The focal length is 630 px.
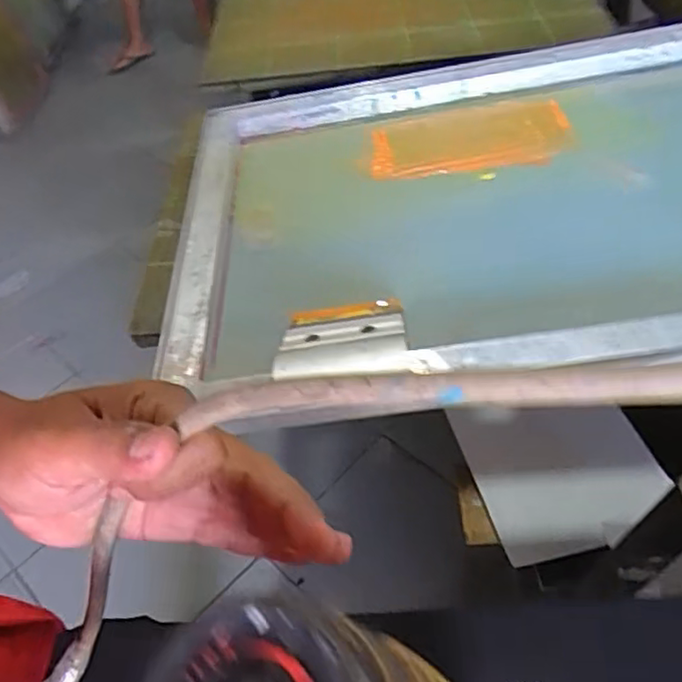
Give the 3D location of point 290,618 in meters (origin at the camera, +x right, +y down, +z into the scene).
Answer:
(-0.013, 0.072, 0.165)

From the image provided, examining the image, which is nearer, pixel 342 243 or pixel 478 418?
pixel 342 243

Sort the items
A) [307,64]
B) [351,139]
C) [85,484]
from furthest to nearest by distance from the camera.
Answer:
[307,64] → [351,139] → [85,484]

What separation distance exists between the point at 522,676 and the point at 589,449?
82.6 centimetres

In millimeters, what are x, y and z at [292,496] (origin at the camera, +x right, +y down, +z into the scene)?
(-17, 56, 227)

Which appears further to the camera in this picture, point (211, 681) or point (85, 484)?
point (85, 484)

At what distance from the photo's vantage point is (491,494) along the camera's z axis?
3.702ft

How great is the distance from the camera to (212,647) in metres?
0.168

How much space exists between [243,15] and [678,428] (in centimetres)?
95.3

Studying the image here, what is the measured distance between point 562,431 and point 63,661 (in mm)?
961

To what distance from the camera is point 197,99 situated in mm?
896

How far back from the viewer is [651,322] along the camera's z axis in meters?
0.464

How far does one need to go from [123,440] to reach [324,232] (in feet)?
1.581

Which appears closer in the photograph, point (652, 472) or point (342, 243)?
point (342, 243)

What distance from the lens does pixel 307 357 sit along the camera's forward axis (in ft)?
1.570

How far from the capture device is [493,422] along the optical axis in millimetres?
1171

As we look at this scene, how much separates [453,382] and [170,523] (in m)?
0.163

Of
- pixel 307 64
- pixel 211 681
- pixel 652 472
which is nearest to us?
pixel 211 681

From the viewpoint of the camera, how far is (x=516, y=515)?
3.628 ft

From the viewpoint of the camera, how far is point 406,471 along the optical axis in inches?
45.24

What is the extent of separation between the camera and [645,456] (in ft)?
3.577

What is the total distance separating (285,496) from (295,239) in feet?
1.499

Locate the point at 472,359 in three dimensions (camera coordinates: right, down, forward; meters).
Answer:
(0.099, 0.014, 0.476)
